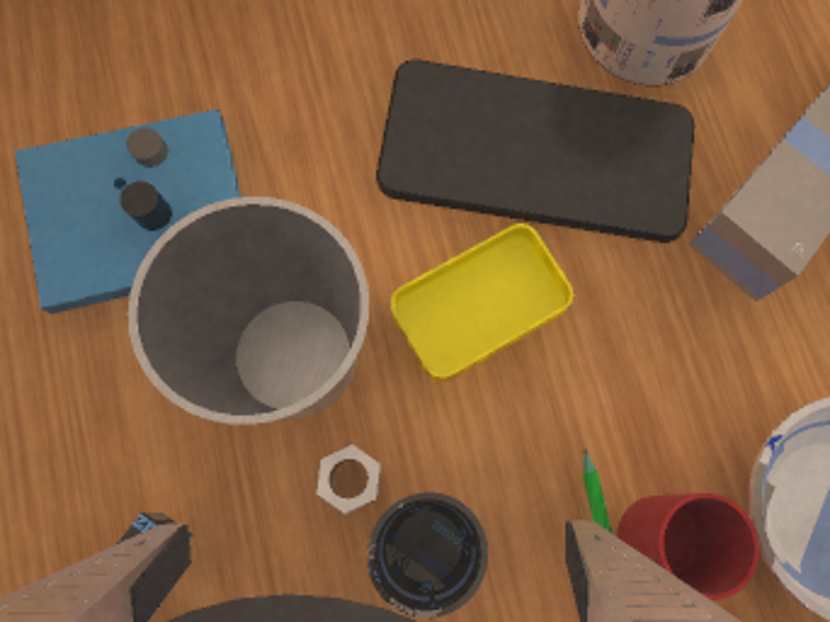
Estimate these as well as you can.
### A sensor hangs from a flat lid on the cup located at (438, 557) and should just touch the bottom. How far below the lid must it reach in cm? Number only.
5.2

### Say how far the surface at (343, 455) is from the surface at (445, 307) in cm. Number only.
8.5

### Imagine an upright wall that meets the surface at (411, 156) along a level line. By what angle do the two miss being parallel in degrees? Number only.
90

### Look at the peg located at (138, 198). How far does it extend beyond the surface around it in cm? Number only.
1.8

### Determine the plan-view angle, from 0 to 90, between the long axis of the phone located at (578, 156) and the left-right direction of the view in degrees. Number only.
9

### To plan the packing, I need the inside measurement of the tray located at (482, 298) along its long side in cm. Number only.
7.6

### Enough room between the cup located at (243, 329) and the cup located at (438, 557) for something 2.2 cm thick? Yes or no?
yes

